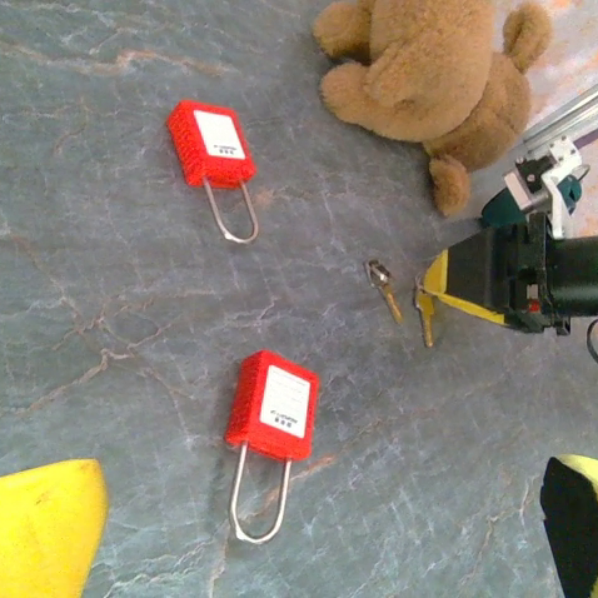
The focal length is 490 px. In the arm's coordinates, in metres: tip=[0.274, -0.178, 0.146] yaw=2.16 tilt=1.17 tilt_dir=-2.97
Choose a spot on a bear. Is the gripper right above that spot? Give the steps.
Bear: at (434, 61)
Spot straight below the gripper: (72, 538)
Gap right in the picture ≈ 0.146 m
Gap up in the picture ≈ 0.326 m
Picture right, in the arm's axes = (cos(yaw), sin(yaw)) = (cos(2.16), sin(2.16)) = (-0.556, 0.831)
Picture up, in the arm's axes = (-sin(yaw), cos(yaw)) = (-0.831, -0.556)
Move = gap right × picture right + gap up × picture up = 0.146 × (-0.556, 0.831) + 0.326 × (-0.831, -0.556) = (-0.352, -0.060) m
Target = tip + move = (0.274, -0.178) + (-0.352, -0.060) = (-0.078, -0.238) m
Distance to move = √((-0.352)² + (-0.060)²) = 0.357 m
Lined up (within 0.02 m)? 0.357 ≥ 0.02, so no
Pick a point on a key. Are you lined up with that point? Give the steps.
Key: at (424, 314)
Spot straight below the gripper: (72, 538)
Gap right in the picture ≈ 0.226 m
Gap up in the picture ≈ 0.178 m
Picture right, in the arm's axes = (cos(yaw), sin(yaw)) = (cos(2.16), sin(2.16)) = (-0.556, 0.831)
Picture up, in the arm's axes = (-sin(yaw), cos(yaw)) = (-0.831, -0.556)
Move = gap right × picture right + gap up × picture up = 0.226 × (-0.556, 0.831) + 0.178 × (-0.831, -0.556) = (-0.274, 0.089) m
Target = tip + move = (0.274, -0.178) + (-0.274, 0.089) = (0.000, -0.089) m
Distance to move = √((-0.274)² + 0.089²) = 0.288 m
Lined up (within 0.02 m)? 0.288 ≥ 0.02, so no
